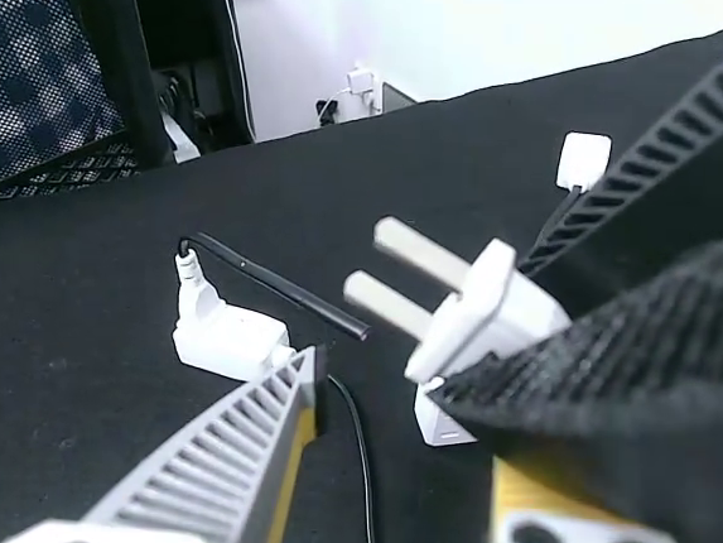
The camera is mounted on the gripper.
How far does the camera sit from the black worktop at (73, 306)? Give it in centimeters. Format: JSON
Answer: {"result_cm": 31.5}
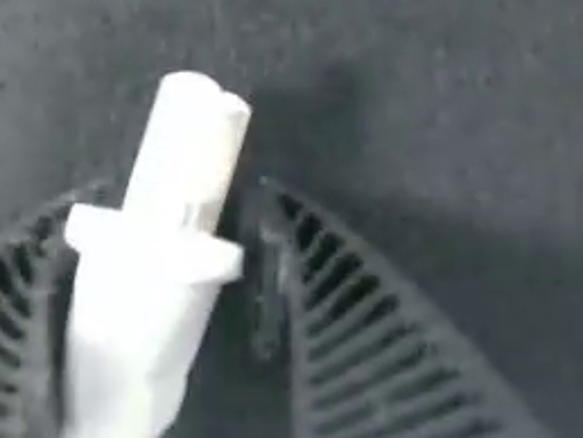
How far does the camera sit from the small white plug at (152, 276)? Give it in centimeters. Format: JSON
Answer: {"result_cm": 10.7}
